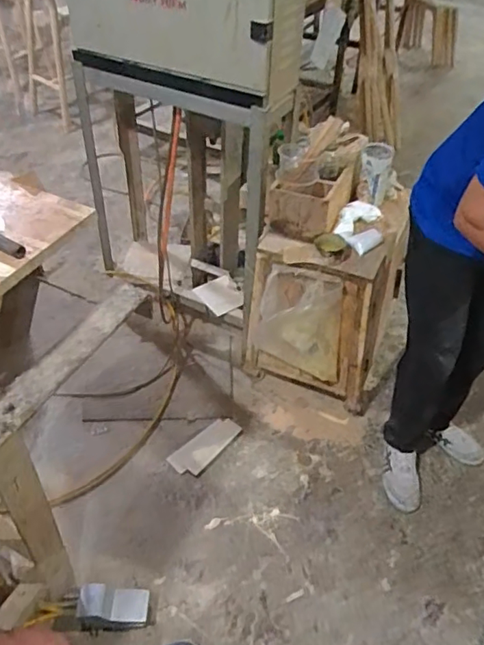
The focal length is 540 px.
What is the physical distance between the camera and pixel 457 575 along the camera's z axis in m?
1.403

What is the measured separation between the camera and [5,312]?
1.279 metres

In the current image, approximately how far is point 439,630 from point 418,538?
230mm

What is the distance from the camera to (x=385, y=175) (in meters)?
1.566

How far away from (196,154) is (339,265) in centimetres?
74.4

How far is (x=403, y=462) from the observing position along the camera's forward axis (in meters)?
1.585

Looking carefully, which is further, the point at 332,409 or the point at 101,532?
the point at 332,409

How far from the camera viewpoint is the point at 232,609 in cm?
134.0

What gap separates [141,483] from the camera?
1597 millimetres

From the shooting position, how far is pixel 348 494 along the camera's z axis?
5.203ft

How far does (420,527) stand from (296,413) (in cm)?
49.2

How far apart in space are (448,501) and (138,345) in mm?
1139

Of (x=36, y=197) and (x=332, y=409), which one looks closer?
(x=36, y=197)

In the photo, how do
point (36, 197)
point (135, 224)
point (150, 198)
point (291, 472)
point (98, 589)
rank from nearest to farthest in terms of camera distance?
point (36, 197) → point (98, 589) → point (291, 472) → point (135, 224) → point (150, 198)

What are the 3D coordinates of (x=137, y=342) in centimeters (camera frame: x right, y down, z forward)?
(-38.3, 7.3, 199.6)

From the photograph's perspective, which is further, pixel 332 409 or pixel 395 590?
pixel 332 409

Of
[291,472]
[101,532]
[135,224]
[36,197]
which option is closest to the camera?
[36,197]

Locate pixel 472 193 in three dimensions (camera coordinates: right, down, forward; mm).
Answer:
(392, -219, 925)

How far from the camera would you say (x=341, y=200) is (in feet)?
5.013

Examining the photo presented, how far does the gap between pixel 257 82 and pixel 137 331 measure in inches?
40.79

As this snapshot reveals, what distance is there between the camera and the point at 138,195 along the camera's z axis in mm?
2009

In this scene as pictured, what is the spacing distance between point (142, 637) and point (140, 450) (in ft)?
1.714

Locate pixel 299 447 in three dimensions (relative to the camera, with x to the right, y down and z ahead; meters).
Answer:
(0.177, 0.386, 1.682)
